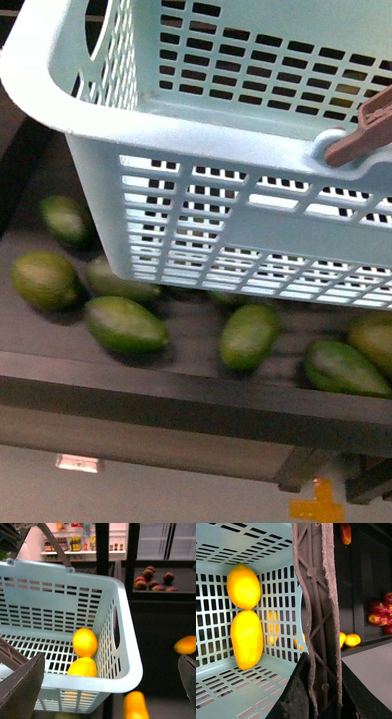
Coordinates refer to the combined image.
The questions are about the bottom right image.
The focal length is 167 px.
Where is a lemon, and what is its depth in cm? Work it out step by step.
Location: (242, 586)
Edge pixels: (243, 564), (243, 608)
Span in the image = 608 − 564 = 44 px
Physical span ≈ 8.1 cm
Depth = focal length × physical span / span in the image = 167 × 8.1 / 44 = 30.7 cm
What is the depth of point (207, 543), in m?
0.216
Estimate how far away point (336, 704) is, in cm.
6.8
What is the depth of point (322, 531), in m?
0.068
